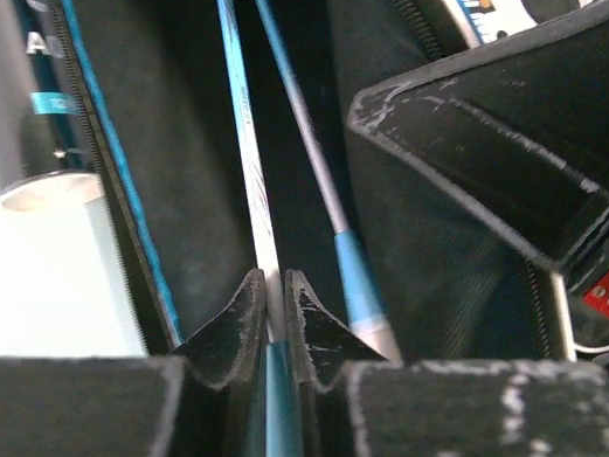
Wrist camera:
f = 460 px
The point at (71,334) to the point at (461,331), how far (millimetres)? A rough figure will do. Number only. -> 248
I'd like the distance from the camera to the point at (600,5). Report lengths in millimetres. A rough figure will do. Number only. -> 108
Tell me the distance from the viewpoint to the point at (229,314). Report lengths in millimetres. A rough figure will do. Number only. -> 105
depth of the point at (541,158)
Report lengths in millimetres. A rough figure will do. Number only. -> 124
In terms of depth, which comes first from the camera: the point at (506,140) or the point at (461,331)? -> point at (506,140)
